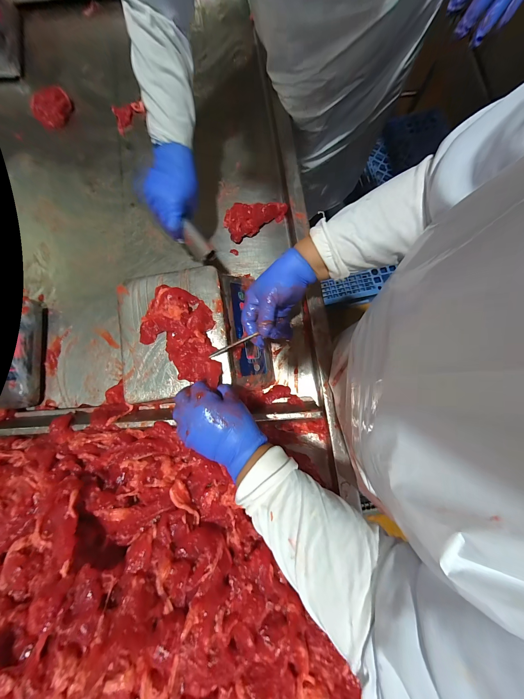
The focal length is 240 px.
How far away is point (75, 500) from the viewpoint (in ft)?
1.160

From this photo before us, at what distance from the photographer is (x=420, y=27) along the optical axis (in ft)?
1.547

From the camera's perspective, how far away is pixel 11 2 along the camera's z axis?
0.667 meters

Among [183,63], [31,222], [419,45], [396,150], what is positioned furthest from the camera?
[396,150]

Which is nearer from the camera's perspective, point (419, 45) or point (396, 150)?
point (419, 45)

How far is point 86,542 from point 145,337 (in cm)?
30.7

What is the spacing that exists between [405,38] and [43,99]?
33.34 inches

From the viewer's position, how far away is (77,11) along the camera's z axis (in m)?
0.678

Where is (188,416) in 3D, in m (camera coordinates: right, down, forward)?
(-0.099, 0.089, 0.325)

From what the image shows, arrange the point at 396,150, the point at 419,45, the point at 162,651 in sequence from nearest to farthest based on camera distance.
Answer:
the point at 162,651 < the point at 419,45 < the point at 396,150

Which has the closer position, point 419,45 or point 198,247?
point 198,247

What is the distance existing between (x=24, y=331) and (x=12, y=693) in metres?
0.532

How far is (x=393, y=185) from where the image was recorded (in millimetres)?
317

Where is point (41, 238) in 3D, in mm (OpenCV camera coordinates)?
(-547, -275, 599)

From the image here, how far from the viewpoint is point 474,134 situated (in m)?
0.241

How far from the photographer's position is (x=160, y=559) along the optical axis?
0.344 meters

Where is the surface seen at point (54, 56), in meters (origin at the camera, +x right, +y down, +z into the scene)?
(-0.567, -0.803, 0.662)

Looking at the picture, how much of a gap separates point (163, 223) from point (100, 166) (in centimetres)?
38.6

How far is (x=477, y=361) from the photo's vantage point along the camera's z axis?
0.508 feet

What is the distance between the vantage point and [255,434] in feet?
1.054

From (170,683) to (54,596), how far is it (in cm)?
18.1

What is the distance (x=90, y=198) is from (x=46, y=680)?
0.840 meters

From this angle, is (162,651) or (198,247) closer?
(162,651)
